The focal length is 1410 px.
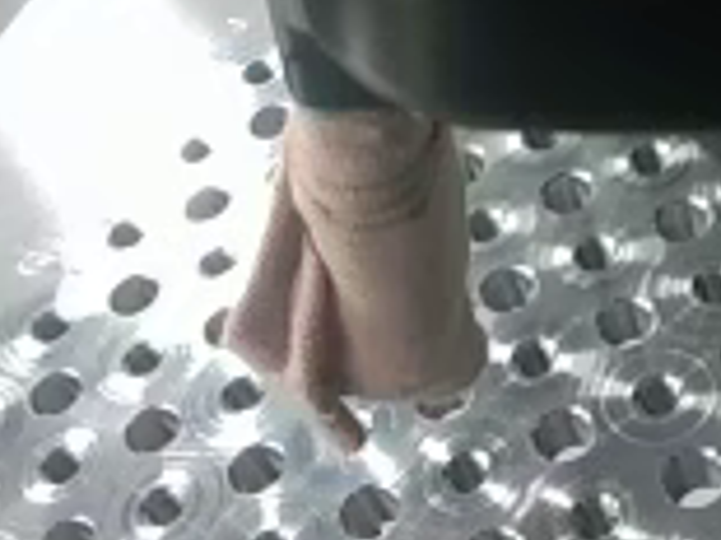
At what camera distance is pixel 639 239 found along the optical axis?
0.208 metres

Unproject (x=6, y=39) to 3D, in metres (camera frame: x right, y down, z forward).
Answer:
(-0.069, -0.046, 0.295)

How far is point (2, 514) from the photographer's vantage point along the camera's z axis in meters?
0.217

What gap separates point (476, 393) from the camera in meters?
0.201

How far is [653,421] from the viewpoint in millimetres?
187

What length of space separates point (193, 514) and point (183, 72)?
97mm

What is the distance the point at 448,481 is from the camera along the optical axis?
0.193 meters

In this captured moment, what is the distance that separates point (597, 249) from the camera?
0.210m

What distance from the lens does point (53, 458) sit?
220 millimetres

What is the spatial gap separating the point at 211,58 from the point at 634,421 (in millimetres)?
120

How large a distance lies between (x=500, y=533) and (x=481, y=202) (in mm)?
59

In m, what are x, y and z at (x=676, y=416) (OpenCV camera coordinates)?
(0.042, 0.020, 0.187)

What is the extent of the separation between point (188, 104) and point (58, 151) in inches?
0.98

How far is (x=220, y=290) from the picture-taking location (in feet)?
0.757

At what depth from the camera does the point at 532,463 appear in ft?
0.625

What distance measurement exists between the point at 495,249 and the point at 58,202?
8.4 centimetres

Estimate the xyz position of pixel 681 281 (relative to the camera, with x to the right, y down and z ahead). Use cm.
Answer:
(4.6, 0.2, 20.0)
